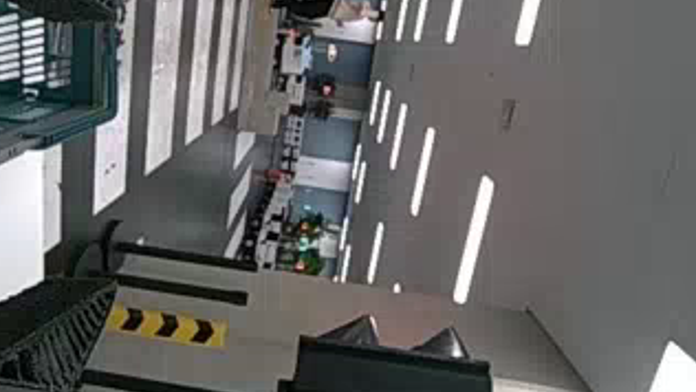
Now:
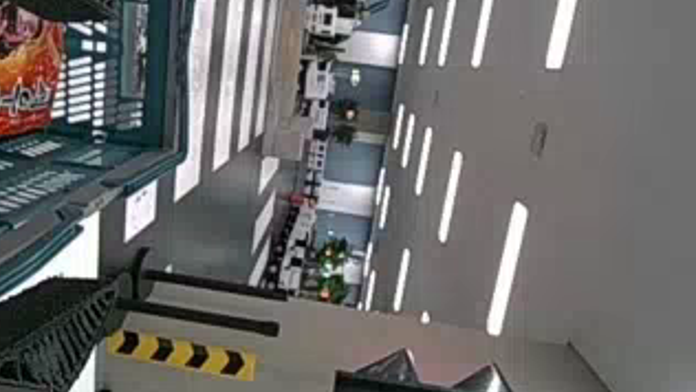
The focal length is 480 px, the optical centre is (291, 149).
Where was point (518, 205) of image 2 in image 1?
[486, 179]
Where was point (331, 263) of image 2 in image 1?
[307, 237]
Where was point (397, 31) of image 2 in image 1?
[375, 7]
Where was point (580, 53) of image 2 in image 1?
[547, 31]
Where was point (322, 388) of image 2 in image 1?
[287, 353]
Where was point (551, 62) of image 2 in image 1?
[520, 39]
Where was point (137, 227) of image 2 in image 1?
[106, 200]
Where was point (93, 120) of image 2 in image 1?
[23, 77]
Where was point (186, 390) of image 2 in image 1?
[156, 358]
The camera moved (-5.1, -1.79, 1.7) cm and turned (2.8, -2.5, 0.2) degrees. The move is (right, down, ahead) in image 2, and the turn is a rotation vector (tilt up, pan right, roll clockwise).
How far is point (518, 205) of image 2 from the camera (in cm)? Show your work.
In image 1: (486, 179)
Lens distortion: small
Corrected for the turn = (486, 179) rotated by (-2.8, 2.5, -0.2) degrees = (512, 203)
Parallax in x = 512 − 518 = -6 px, too small to triangulate
Depth by eye ≈ 411.9 cm
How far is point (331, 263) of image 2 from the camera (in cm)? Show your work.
In image 1: (307, 237)
Lens distortion: small
Corrected for the turn = (307, 237) rotated by (-2.8, 2.5, -0.2) degrees = (329, 262)
Parallax in x = 329 − 331 = -2 px, too small to triangulate
Depth by eye ≈ 1070.0 cm
